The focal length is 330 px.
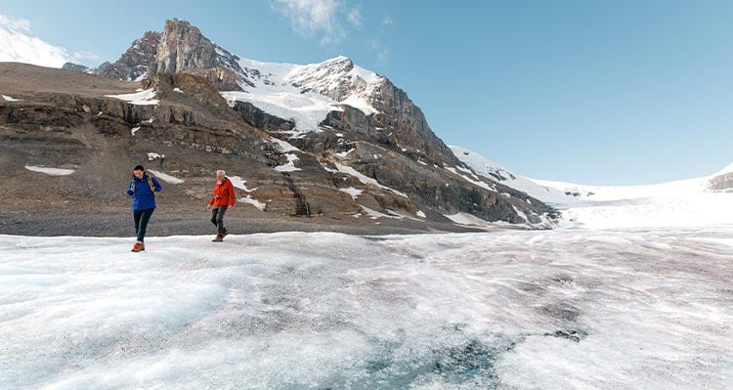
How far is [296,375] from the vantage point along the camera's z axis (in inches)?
129

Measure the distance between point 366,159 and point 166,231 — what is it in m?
59.0

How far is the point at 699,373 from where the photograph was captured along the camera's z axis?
3.52 meters

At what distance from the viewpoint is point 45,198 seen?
2761 centimetres

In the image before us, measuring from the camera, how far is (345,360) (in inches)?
146

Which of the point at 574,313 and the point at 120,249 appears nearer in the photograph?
the point at 574,313

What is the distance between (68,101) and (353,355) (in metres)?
59.7

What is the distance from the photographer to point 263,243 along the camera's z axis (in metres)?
11.2

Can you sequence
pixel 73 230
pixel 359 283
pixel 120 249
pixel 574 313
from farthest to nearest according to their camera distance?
1. pixel 73 230
2. pixel 120 249
3. pixel 359 283
4. pixel 574 313

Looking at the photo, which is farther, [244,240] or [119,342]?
[244,240]

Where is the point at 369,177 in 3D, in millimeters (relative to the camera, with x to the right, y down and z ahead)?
(744, -3827, 72875)

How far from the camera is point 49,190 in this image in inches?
1164

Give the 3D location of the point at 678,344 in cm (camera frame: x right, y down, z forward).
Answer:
(399, 191, 428)

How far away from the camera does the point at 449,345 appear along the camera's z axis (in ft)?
13.9

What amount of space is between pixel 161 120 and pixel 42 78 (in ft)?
159

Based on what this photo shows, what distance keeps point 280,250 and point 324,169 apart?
165 ft

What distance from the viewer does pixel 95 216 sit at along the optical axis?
22.1 metres

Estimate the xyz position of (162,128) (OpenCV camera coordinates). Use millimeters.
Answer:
(-29521, -9628, 48531)

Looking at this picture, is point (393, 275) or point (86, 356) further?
point (393, 275)

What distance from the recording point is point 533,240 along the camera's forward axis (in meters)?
16.2

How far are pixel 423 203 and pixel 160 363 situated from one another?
7360 centimetres

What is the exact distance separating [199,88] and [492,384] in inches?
2941

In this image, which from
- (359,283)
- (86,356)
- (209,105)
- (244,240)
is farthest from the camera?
(209,105)
